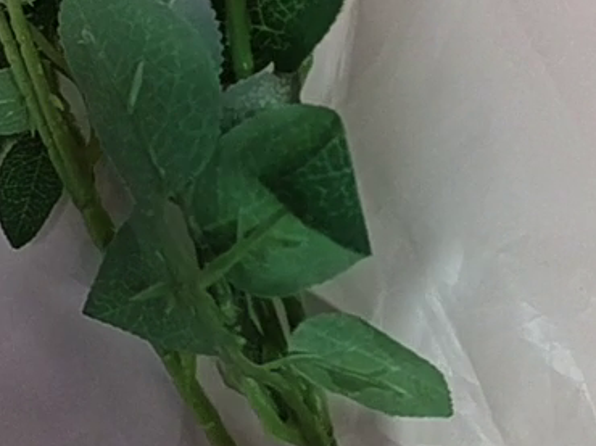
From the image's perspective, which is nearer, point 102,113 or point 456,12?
point 102,113

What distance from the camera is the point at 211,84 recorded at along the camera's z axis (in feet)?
0.25

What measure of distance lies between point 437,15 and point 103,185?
9.0 cm

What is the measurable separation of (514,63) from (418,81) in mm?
24

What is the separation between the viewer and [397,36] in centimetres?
12.4

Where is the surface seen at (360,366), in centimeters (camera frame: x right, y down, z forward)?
(0.9, 2.2, 8.2)

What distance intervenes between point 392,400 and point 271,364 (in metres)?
0.02

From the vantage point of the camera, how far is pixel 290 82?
3.26 inches

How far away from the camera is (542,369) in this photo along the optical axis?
4.35 inches

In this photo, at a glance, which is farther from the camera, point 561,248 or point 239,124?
point 561,248

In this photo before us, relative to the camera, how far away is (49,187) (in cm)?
12.2

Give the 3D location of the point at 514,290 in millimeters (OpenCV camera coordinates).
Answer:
(47, 15, 114)

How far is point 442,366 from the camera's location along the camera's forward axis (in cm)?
11.4

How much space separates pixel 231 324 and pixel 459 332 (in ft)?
0.18

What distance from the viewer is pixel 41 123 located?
11.6cm

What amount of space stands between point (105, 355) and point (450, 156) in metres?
0.09

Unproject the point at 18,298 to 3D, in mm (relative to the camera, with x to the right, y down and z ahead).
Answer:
(-72, 20, 128)

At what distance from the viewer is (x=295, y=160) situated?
76 millimetres

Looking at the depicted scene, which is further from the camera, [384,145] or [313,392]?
[384,145]

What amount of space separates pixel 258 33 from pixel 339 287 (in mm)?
60

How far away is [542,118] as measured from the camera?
0.384ft
